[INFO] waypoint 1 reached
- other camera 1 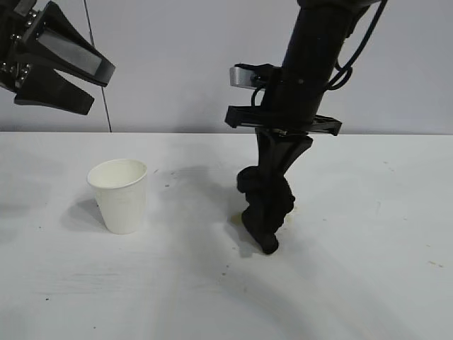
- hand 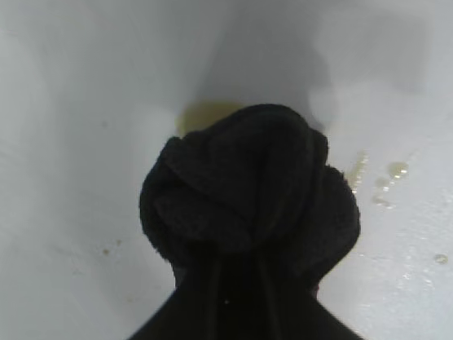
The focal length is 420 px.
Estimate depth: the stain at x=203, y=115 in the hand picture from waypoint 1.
Along the camera's viewing axis, the stain at x=203, y=115 in the hand picture from waypoint 1 is 19.3 cm out.
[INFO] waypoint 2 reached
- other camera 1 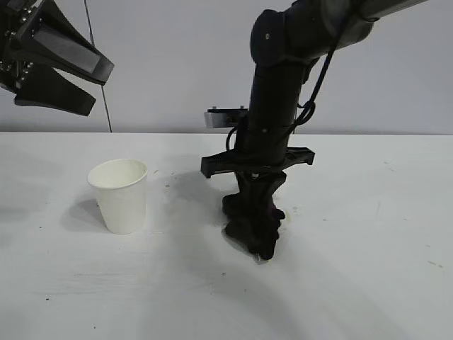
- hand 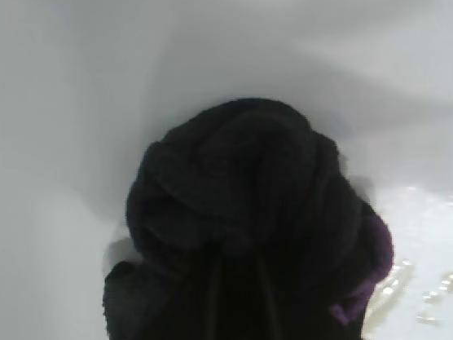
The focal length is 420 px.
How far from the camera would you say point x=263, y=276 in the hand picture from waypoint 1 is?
The estimated depth of point x=263, y=276 in the hand picture from waypoint 1 from the camera is 9.5 cm.
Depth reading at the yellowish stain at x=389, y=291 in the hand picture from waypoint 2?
The yellowish stain at x=389, y=291 in the hand picture from waypoint 2 has a depth from the camera of 13.3 cm.
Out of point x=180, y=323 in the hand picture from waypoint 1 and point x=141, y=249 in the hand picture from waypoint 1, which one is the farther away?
Out of point x=180, y=323 in the hand picture from waypoint 1 and point x=141, y=249 in the hand picture from waypoint 1, the one further from the camera is point x=141, y=249 in the hand picture from waypoint 1.
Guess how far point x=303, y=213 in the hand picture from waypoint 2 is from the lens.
Looking through the camera, point x=303, y=213 in the hand picture from waypoint 2 is about 11.5 cm away.
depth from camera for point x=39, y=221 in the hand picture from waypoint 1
The range from the camera to point x=39, y=221 in the hand picture from waypoint 1 is 24.2 cm.
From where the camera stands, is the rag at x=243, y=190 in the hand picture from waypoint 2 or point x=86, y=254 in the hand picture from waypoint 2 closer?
Of the rag at x=243, y=190 in the hand picture from waypoint 2 and point x=86, y=254 in the hand picture from waypoint 2, the camera is closer to the rag at x=243, y=190 in the hand picture from waypoint 2.
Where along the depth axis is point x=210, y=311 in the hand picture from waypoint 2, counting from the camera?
The image puts point x=210, y=311 in the hand picture from waypoint 2 at a depth of 8.2 cm.
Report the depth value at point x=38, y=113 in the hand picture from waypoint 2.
The depth at point x=38, y=113 in the hand picture from waypoint 2 is 13.0 cm.
